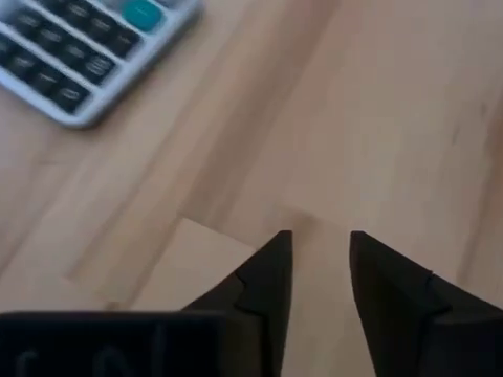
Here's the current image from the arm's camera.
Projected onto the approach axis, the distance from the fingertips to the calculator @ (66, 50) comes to 4.4 in.
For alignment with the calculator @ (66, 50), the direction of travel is left.
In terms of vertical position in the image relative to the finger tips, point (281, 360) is further down.
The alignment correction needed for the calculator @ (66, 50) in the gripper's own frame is 5.6 in left and 2.6 in up.
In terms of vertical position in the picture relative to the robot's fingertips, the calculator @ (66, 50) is further up.
